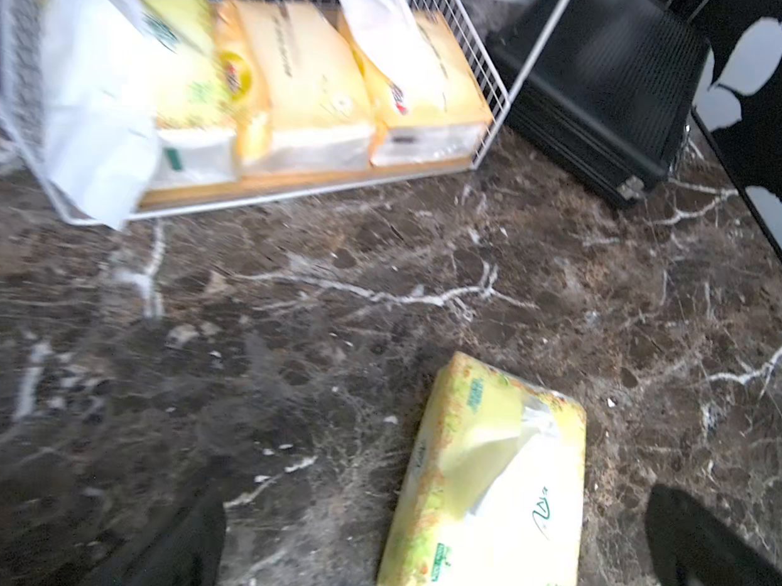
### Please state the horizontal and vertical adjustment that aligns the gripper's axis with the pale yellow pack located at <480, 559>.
right: 1.9 cm, down: 12.5 cm

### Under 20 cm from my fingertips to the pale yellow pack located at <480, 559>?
yep

